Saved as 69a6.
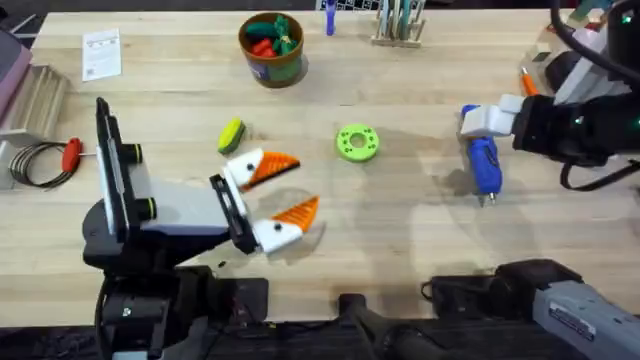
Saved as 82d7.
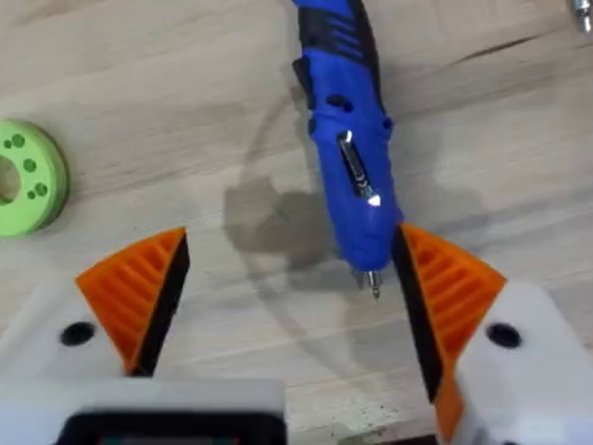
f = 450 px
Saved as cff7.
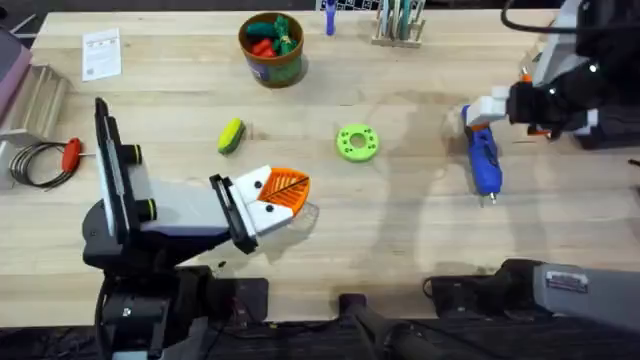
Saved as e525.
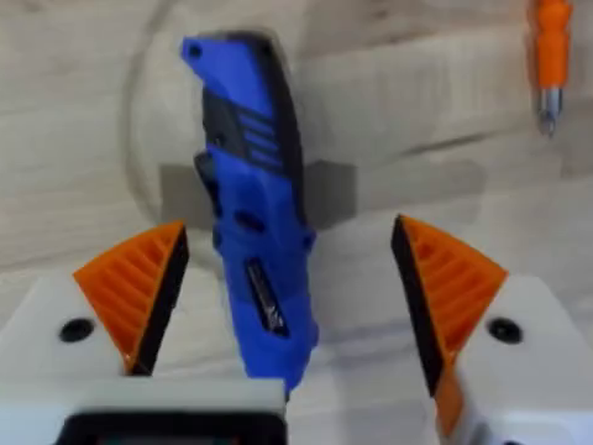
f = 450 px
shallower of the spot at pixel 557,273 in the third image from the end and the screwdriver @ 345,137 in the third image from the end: the screwdriver @ 345,137 in the third image from the end
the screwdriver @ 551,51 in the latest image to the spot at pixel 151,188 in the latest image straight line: 0.233 m
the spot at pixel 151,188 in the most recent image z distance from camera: 0.265 m
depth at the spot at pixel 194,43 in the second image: 0.329 m
